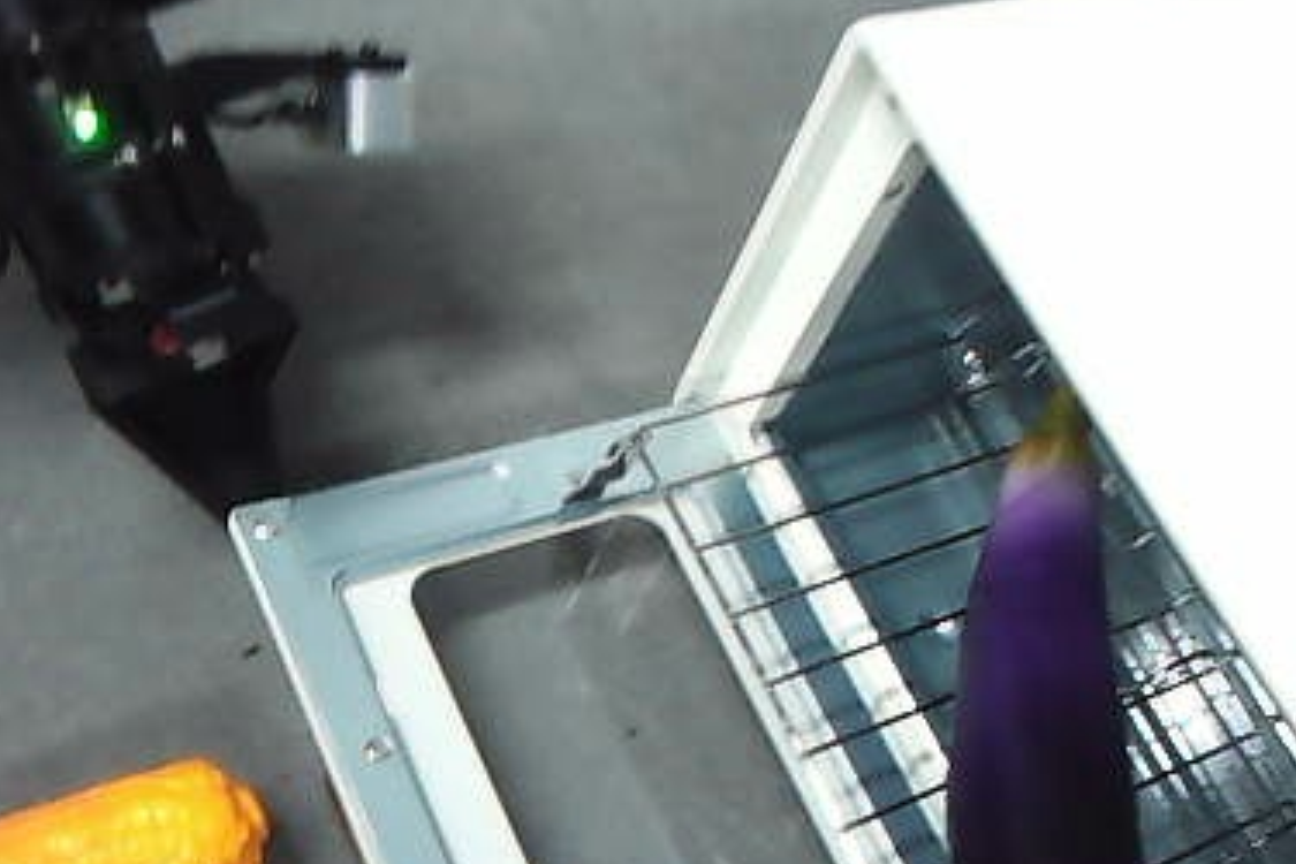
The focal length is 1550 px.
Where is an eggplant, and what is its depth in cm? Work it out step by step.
Pixel: (1038, 755)
Edges: (953, 723), (1125, 706)
Span in the image = sqrt((1125 - 953)^2 + (723 - 706)^2) = 173 px
Real span: about 4.7 cm
Distance from the camera = focal length * real span / span in the image = 1550 * 4.7 / 173 = 42.1 cm
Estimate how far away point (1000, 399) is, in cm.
56.4
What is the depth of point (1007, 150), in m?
0.390
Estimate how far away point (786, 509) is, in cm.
51.3
